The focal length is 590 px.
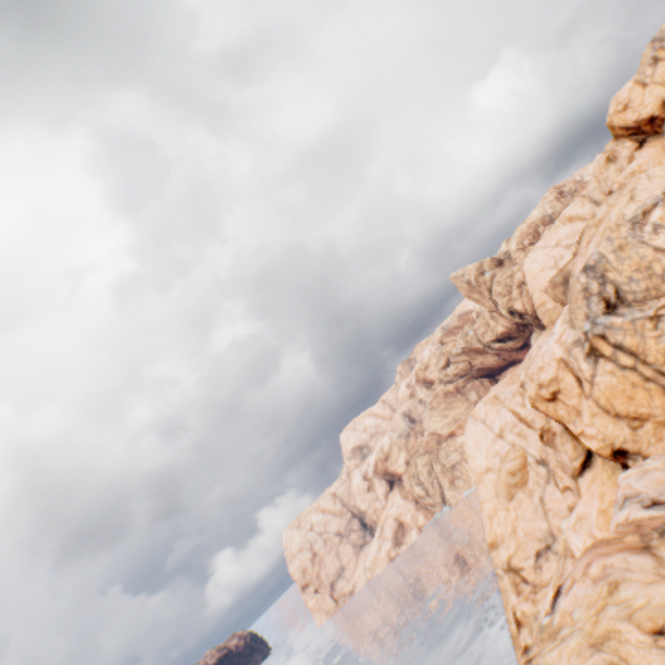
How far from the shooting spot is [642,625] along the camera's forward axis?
16602mm

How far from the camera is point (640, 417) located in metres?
37.5

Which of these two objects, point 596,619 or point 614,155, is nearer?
point 596,619

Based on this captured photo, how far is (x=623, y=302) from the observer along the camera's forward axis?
36.9m

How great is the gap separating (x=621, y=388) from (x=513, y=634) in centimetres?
3312

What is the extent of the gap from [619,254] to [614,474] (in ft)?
55.0

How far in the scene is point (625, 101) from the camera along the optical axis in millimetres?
53346

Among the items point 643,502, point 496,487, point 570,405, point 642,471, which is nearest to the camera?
point 643,502

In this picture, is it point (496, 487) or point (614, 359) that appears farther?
point (496, 487)

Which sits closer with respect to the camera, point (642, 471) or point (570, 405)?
point (642, 471)

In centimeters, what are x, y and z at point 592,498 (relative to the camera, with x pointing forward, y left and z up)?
(4415, -1942, -1180)

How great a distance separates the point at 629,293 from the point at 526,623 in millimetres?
37087

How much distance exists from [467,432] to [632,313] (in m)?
37.5

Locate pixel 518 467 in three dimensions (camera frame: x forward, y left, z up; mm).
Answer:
(62990, -20004, -13547)

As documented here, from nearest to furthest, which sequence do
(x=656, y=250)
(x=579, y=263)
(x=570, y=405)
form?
(x=656, y=250) → (x=579, y=263) → (x=570, y=405)

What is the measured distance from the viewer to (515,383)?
6096cm

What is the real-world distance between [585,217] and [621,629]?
179 feet

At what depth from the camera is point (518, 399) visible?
60414 millimetres

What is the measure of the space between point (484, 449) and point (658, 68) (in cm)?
4367

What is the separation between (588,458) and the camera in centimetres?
4541

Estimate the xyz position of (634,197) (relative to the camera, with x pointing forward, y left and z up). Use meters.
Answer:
(36.51, -20.21, 9.01)

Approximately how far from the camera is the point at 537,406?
1807 inches

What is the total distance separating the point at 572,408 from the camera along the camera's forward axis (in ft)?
141
